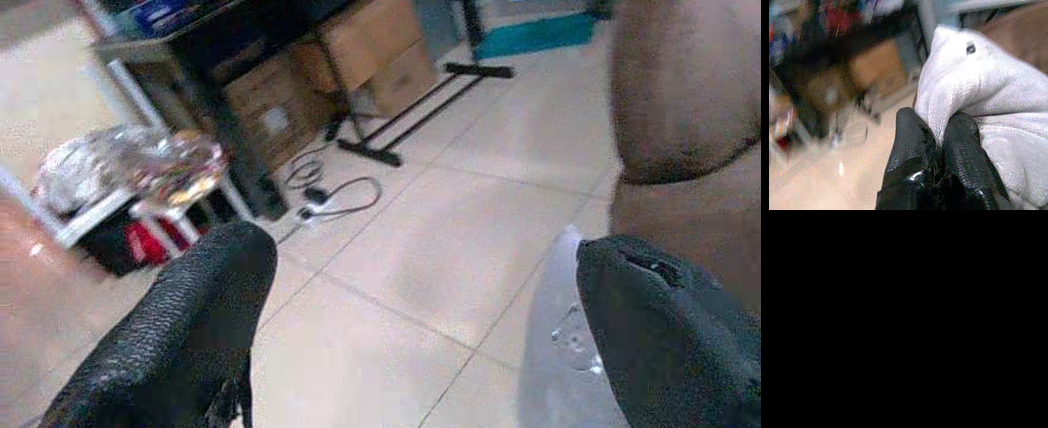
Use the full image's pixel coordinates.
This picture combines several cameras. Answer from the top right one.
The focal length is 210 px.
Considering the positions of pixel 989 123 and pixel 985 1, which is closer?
pixel 989 123

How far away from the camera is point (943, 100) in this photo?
0.09 m

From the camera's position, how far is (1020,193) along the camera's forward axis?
6.7cm

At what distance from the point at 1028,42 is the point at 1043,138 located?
55.1 cm

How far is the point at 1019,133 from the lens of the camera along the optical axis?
9.3 cm

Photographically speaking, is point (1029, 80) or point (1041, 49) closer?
point (1029, 80)

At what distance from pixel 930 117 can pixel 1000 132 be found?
0.04 meters

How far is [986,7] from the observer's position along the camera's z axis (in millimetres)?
800

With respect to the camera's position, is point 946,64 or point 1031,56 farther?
point 1031,56

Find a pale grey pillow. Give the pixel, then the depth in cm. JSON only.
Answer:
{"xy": [1009, 113], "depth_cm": 10.1}

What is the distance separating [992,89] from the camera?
0.10 meters

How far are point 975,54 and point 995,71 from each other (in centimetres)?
2.0

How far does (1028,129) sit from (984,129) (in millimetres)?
20

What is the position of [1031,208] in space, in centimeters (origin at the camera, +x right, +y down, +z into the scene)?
(4.3, 3.6, 7.0)

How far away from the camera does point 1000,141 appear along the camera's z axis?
8.8cm

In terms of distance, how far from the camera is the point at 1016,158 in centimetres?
7.8

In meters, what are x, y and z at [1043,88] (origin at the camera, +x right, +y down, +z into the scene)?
(0.071, -0.009, 0.104)

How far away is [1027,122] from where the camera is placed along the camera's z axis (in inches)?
3.80
